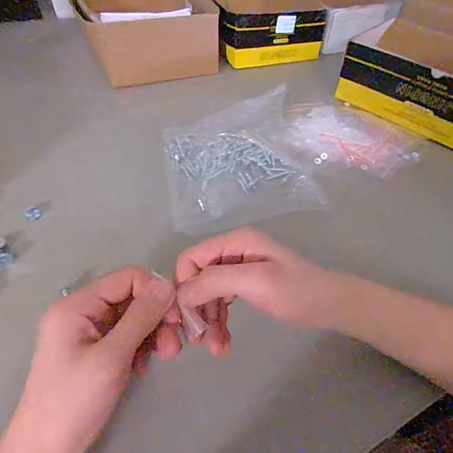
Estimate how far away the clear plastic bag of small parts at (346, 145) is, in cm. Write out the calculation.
Edge pixels: (286, 127), (420, 151)
True span ≈ 22.0 cm
Span in pixels = √((420 - 286)² + (151 - 127)²) = 136 px
Focal length ≈ 320 px
Depth = focal length × true span / span in pixels = 320 × 22.0 / 136 = 51.8 cm
